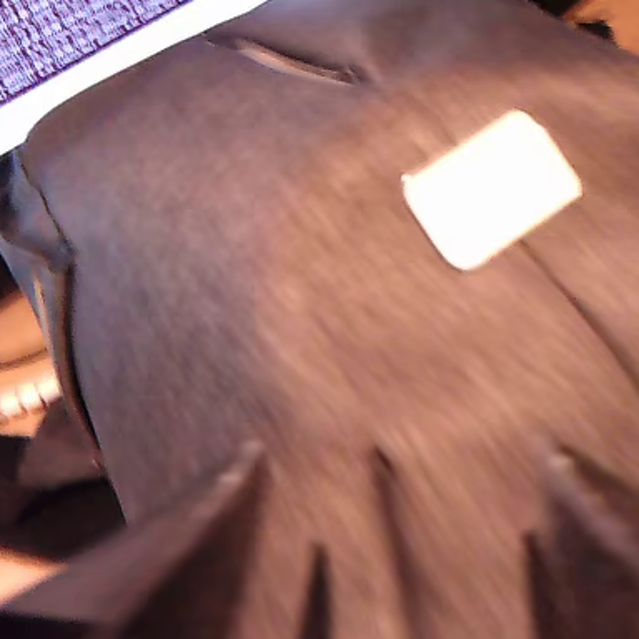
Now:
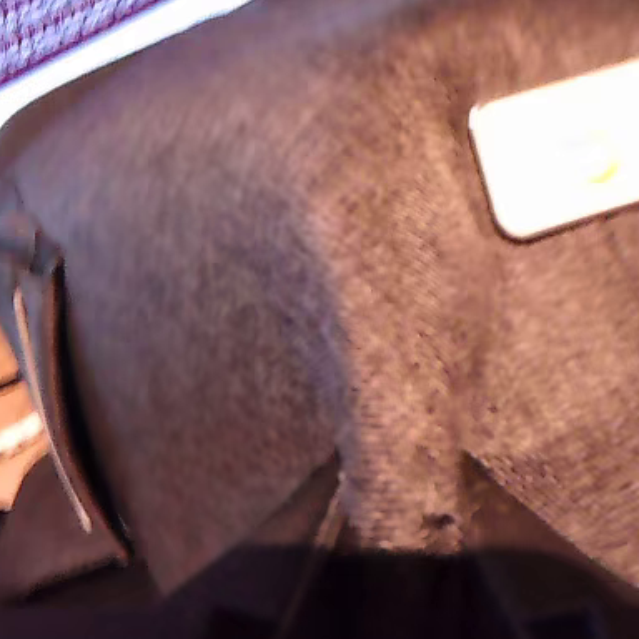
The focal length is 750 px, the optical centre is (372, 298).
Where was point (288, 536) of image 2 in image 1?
on the gripper
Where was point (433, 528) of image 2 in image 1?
moved
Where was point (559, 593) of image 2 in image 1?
on the gripper
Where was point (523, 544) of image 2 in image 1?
on the gripper
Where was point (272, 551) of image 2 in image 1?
on the gripper
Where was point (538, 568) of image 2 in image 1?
on the gripper
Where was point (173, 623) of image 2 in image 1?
on the gripper
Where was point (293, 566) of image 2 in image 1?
on the gripper
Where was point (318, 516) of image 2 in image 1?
on the gripper
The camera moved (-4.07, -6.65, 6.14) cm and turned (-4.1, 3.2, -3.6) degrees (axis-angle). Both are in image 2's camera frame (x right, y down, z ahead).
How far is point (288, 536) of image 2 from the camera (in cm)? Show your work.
Same point in image 1: it moves with the camera, so can't triangulate
Depth by eye ≈ 9.5 cm
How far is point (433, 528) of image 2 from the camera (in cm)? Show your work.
Same point in image 1: it moved, so can't triangulate
Depth by eye ≈ 10.2 cm
